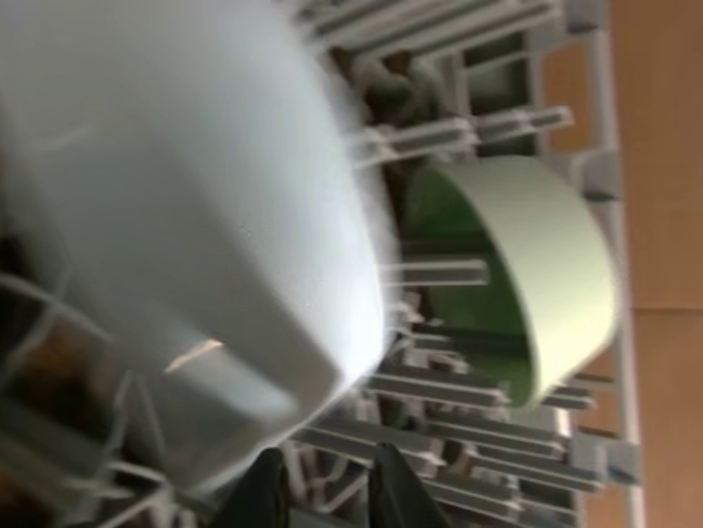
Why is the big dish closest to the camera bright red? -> It isn't red; it's white.
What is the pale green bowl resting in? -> A rack with bars
Determine the axial distance between the fingertips and the white bowl at <175, 215>. -> Something like 7.1 centimetres.
left shift needed to align gripper with the white bowl at <175, 215>? (Y/N) -> Y
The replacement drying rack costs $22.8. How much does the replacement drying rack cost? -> $22.8
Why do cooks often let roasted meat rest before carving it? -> So it keeps more of its juices
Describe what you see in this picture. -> A large white dish fills much of the left side, blurred because it is close to the camera. Beyond it, a pale green bowl sits on its side among the bars of a grey rack. A plain brown surface shows along the right, and dark gripper tips poke in at the bottom.
The mint bowl at <540, 263>, left or right of the fingertips, and how much? -> It comes to 8.3 centimetres to the right.
